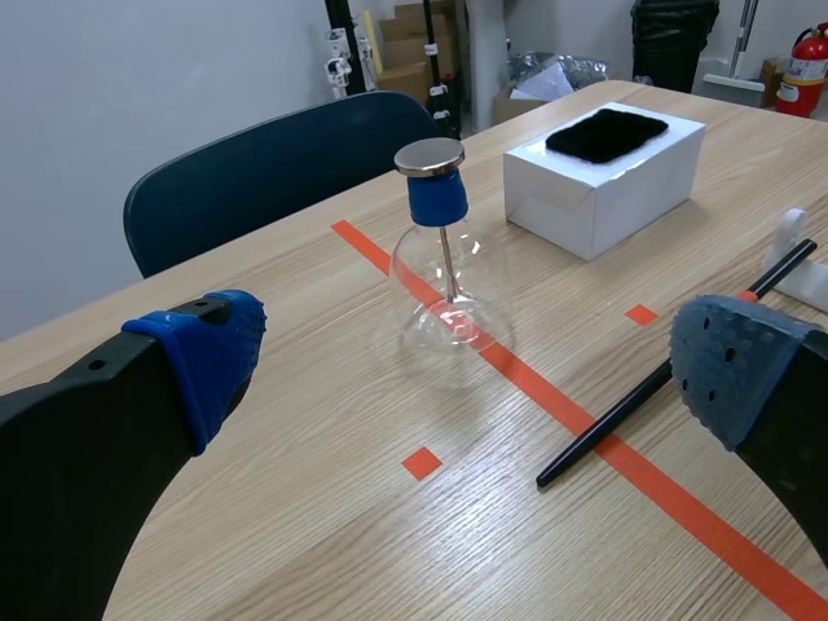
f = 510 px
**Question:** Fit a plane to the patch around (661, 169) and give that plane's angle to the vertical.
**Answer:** 0°

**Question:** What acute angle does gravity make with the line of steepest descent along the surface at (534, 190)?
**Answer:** 1°

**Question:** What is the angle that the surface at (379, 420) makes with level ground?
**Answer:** 0°

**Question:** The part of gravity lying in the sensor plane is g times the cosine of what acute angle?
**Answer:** 40°

